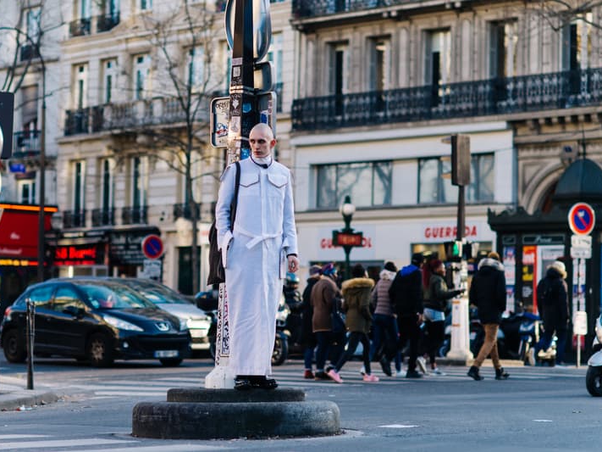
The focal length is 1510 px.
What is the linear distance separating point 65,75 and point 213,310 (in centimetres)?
2966

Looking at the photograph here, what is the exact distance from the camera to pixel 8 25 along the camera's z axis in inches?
2289

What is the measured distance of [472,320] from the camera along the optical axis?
1171 inches

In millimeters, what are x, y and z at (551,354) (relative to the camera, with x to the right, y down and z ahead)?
(4515, 2303, 27116)

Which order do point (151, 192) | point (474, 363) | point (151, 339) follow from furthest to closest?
point (151, 192)
point (151, 339)
point (474, 363)

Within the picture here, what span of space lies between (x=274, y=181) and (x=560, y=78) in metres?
29.8

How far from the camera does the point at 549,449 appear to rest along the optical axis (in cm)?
1031

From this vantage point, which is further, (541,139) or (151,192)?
(151,192)

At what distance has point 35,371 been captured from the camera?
25.2 metres

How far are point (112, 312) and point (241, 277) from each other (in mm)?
15113

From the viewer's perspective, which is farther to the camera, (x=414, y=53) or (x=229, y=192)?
(x=414, y=53)

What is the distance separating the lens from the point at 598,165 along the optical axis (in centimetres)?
3597

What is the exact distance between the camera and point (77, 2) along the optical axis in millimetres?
56173

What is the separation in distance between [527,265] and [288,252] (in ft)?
65.5

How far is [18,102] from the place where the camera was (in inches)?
2268

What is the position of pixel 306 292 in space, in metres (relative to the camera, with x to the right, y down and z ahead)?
(0.09, 1.02, 23.02)

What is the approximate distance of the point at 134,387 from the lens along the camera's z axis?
20209 millimetres

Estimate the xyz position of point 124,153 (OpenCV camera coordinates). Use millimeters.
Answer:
(-6163, -2548, 52809)

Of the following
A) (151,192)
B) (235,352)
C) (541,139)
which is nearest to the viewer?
(235,352)

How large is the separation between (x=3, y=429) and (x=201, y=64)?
3840cm

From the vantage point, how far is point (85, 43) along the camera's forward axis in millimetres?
55357

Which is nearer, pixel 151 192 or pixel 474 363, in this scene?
pixel 474 363

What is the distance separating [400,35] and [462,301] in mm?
18851
